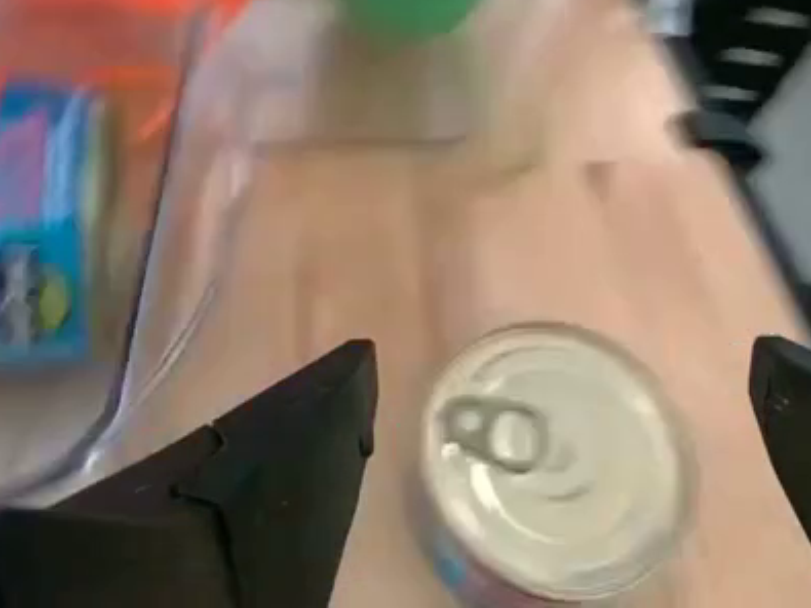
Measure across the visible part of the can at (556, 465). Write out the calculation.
Physical size ≈ 8.6 cm
Opposite edges: (419, 465), (692, 465)
Apparent size = 692 - 419 = 273 px
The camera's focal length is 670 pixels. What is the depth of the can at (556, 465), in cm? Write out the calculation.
Depth = focal length × physical size / apparent size = 670 × 8.6 / 273 = 21.1 cm
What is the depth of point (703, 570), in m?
0.23
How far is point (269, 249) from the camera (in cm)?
27.0
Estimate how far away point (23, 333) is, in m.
0.19
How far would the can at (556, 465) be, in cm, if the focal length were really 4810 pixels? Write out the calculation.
Depth = focal length × physical size / apparent size = 4810 × 8.6 / 273 = 151.5 cm
